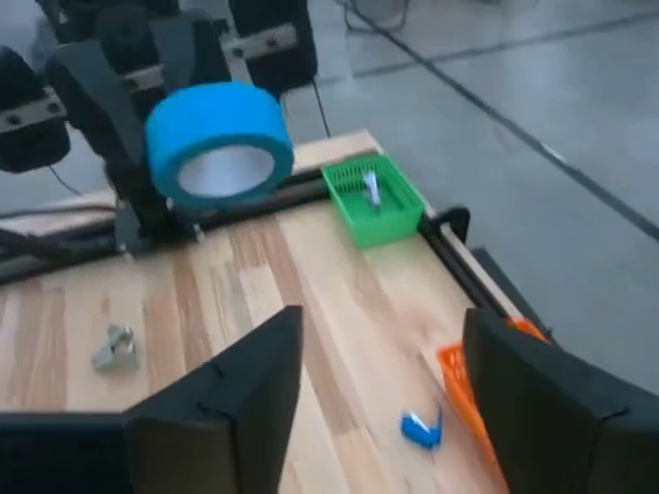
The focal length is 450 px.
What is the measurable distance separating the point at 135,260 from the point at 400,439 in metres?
0.454

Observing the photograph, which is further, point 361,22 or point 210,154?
point 361,22

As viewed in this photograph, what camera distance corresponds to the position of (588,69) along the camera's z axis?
3.027m

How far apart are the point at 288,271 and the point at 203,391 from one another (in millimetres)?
565

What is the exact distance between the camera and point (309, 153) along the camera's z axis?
835 mm

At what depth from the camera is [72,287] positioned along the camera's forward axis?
2.064ft

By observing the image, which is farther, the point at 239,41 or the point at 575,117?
the point at 575,117

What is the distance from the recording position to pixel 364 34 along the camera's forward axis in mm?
3770

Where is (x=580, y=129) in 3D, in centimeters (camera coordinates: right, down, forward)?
(141.7, -66.4, 246.7)

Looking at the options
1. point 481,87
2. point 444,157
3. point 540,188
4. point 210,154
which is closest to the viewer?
point 210,154

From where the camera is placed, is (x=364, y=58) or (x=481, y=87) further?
(x=364, y=58)

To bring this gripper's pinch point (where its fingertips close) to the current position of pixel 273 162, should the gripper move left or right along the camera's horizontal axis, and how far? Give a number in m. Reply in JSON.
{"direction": "left", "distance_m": 0.038}

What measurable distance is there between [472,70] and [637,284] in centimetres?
202.0

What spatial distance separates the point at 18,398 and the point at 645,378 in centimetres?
162.5

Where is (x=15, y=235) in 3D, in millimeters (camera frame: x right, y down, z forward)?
(-423, -16, 609)

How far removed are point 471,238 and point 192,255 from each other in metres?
1.466

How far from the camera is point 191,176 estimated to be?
7.76 inches

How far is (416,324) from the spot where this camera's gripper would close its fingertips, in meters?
0.456

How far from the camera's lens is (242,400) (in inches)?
2.48

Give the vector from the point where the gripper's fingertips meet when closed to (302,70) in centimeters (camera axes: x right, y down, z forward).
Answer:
(-3.0, -12.7, 16.4)

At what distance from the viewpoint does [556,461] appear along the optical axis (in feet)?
0.219

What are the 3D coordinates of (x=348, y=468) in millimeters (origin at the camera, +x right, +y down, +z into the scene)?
(18, 215, 430)

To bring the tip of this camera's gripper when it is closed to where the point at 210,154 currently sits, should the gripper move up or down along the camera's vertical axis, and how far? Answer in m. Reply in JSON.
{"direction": "up", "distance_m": 0.061}

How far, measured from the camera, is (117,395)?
0.503 metres

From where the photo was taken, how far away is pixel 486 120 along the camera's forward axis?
2.604 m

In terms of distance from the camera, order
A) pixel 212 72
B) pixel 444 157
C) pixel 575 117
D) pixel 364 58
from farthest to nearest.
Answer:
pixel 364 58, pixel 575 117, pixel 444 157, pixel 212 72

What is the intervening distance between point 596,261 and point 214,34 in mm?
1900
